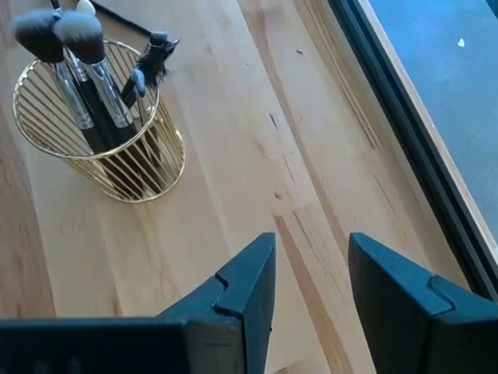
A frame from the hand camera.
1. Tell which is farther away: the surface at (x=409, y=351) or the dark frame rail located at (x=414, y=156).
dark frame rail located at (x=414, y=156)
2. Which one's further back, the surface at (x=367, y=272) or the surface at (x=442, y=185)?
surface at (x=442, y=185)
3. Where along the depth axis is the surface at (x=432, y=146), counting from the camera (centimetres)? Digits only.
29.7
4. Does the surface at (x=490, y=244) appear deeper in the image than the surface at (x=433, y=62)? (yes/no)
no
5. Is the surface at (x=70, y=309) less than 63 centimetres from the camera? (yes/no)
yes
